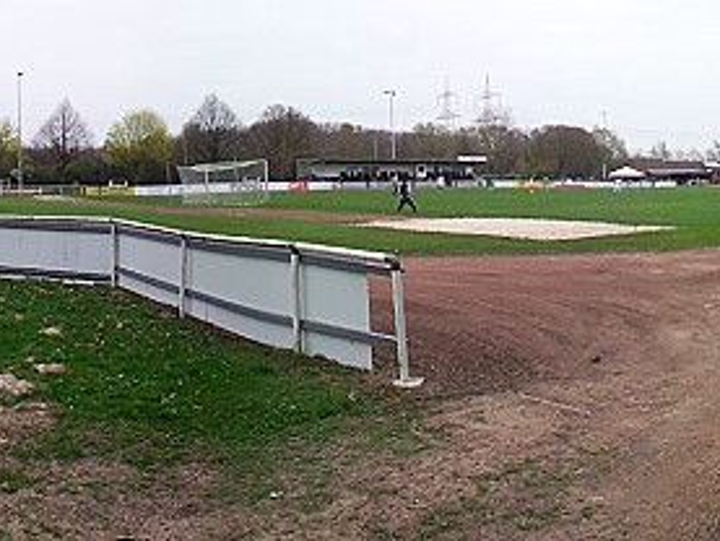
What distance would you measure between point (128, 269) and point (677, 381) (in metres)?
8.35

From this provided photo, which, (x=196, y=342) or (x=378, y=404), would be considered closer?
(x=378, y=404)

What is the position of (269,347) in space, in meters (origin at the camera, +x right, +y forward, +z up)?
(-0.88, 12.25, -0.75)

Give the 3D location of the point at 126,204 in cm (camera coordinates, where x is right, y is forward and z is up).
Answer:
(-1402, 7656, 399)

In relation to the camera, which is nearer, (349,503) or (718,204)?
(349,503)

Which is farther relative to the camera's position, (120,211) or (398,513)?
(120,211)

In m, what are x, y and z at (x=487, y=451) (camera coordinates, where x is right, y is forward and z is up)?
(0.89, 8.66, -1.26)

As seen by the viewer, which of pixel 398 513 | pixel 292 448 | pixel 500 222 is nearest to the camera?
pixel 398 513

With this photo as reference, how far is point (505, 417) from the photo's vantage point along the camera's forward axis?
9628mm

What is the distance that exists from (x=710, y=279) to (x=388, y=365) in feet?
31.4

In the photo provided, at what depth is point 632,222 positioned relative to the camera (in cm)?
4140

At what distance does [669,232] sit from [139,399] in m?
25.2

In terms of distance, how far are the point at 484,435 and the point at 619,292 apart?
8796 millimetres

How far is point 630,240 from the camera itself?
30253 millimetres

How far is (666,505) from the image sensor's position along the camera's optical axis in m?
7.21

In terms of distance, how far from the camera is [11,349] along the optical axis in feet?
39.7

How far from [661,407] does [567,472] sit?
1.95 meters

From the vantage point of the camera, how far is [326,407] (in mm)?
9928

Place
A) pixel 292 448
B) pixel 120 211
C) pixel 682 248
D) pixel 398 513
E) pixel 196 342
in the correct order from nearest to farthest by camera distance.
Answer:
pixel 398 513 → pixel 292 448 → pixel 196 342 → pixel 682 248 → pixel 120 211

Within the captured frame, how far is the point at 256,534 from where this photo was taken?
7.16 meters

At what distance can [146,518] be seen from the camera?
749 cm

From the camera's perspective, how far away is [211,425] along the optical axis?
9447 millimetres

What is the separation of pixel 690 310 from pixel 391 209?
43436mm
